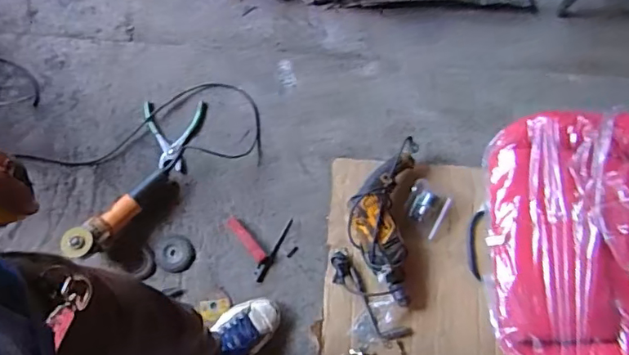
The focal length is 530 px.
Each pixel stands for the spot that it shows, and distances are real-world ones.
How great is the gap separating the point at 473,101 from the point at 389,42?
26.8 centimetres

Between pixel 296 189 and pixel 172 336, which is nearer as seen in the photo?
pixel 172 336

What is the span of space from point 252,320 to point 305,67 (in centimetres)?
64.2

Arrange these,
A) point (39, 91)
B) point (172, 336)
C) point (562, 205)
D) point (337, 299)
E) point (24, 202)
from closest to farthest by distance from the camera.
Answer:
1. point (24, 202)
2. point (172, 336)
3. point (562, 205)
4. point (337, 299)
5. point (39, 91)

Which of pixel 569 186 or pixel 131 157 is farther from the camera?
pixel 131 157

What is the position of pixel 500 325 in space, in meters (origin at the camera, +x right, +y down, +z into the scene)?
(0.380, 0.301, 1.077)

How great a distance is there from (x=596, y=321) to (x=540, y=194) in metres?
0.27

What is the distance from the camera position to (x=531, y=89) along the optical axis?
1382 mm

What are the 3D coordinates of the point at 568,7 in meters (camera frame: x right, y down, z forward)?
(0.674, -0.449, 1.397)

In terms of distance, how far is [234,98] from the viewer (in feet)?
4.33

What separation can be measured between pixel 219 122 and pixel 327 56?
329 millimetres

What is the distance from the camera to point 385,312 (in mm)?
1184

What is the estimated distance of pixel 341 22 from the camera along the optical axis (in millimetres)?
1400

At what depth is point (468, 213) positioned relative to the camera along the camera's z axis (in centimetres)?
126.6

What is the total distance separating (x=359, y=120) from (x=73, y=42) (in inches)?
29.98

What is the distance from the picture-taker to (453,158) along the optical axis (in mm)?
1317

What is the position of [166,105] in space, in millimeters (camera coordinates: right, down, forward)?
(-368, -179, 1307)

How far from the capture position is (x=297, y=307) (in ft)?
3.96

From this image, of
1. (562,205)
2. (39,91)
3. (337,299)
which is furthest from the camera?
(39,91)

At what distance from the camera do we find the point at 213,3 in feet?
4.59

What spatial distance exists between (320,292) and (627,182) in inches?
26.95

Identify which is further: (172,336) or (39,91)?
(39,91)

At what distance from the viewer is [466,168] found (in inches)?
51.49
